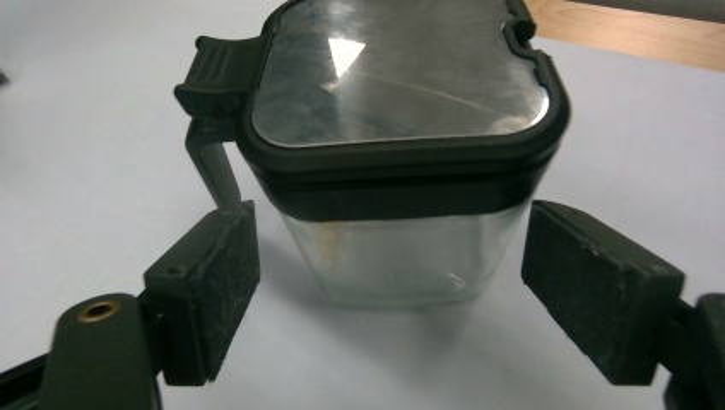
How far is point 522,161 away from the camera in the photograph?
0.07 m

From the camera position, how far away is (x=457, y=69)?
86 mm

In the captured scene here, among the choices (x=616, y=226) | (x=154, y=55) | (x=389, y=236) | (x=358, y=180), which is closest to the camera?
(x=358, y=180)

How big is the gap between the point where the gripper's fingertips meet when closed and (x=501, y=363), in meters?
0.07

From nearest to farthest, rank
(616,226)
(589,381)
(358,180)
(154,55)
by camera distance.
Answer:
(358,180) → (589,381) → (616,226) → (154,55)

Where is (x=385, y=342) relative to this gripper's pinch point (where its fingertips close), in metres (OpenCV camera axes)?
(0.000, 0.045, 0.026)

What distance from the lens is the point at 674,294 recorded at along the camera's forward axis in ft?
0.21

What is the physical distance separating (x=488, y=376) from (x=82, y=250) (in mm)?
187

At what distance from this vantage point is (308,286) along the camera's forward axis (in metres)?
0.15

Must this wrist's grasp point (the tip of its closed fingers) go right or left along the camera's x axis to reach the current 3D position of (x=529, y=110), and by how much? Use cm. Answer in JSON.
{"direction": "right", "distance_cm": 2.6}

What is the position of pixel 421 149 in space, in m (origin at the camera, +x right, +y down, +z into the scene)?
(0.012, -0.011, 0.074)

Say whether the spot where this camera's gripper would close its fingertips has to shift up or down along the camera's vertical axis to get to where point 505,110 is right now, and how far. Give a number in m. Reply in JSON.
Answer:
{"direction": "up", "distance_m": 0.026}

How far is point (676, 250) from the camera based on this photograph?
0.15 m

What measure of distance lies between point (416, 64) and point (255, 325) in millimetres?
115

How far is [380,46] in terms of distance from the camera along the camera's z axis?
0.09 m

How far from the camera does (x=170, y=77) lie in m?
0.25

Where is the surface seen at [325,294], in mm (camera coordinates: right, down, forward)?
(-14, 36, 149)

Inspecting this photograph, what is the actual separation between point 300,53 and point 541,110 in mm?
59

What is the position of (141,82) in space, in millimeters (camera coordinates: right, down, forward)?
(-148, -82, 247)

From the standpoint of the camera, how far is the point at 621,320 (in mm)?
68

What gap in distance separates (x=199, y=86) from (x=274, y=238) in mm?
90

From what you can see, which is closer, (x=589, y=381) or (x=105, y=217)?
(x=589, y=381)

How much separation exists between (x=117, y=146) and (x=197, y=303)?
7.70 inches

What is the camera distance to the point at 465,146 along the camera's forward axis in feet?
0.24

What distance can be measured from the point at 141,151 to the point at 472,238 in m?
0.19

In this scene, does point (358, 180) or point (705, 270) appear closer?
point (358, 180)

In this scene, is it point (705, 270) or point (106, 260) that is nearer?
point (705, 270)
